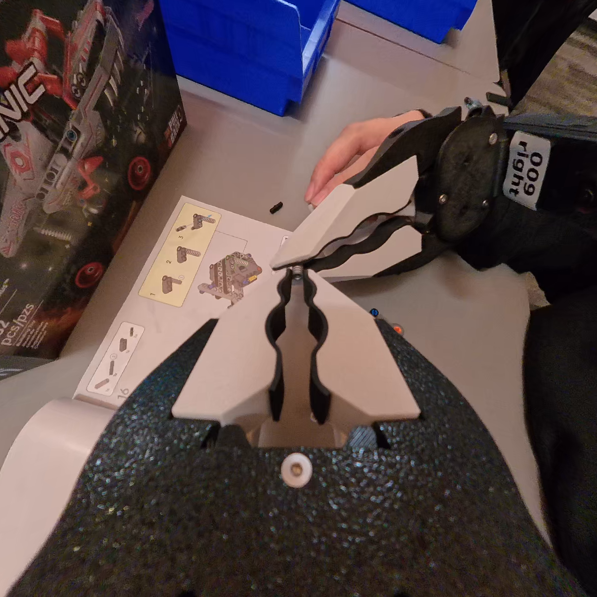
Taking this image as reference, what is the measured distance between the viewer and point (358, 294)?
0.254 m

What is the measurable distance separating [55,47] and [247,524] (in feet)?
0.718

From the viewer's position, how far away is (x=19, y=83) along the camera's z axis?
11.7 cm

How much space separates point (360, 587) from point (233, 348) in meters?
0.062

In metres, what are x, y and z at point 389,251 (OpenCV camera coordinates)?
(0.060, -0.031, 0.166)

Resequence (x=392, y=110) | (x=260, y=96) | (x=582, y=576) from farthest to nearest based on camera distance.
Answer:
(x=392, y=110), (x=260, y=96), (x=582, y=576)

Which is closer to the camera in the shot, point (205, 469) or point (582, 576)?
point (205, 469)

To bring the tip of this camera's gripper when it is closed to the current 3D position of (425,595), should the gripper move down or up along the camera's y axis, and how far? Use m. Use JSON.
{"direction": "down", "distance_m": 0.058}

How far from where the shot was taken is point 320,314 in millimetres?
100

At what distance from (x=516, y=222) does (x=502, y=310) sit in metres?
0.096

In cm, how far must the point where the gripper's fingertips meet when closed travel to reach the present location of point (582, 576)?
32.7

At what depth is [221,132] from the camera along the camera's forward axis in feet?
0.926

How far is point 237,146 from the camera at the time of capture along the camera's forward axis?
0.921 feet

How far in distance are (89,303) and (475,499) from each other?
25.8 centimetres

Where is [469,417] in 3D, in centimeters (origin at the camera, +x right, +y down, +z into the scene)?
(4.4, 3.0, 6.4)

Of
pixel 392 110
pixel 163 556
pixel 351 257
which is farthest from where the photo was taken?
pixel 392 110

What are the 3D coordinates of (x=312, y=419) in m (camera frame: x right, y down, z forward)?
(0.011, 0.101, 0.208)

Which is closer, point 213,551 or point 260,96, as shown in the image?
point 213,551

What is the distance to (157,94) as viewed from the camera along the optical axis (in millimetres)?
213

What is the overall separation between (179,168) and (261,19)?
0.148 meters

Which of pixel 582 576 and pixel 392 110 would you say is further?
pixel 392 110

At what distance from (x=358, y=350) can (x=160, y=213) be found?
23.8cm

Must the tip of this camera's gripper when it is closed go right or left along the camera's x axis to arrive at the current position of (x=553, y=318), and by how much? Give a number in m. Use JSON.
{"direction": "right", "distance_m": 0.266}

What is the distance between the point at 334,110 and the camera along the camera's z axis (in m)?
0.330

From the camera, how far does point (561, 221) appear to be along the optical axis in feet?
0.801

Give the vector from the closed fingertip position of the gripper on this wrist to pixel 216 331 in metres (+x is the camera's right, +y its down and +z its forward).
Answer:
(-0.030, 0.026, -0.062)

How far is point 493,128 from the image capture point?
0.480ft
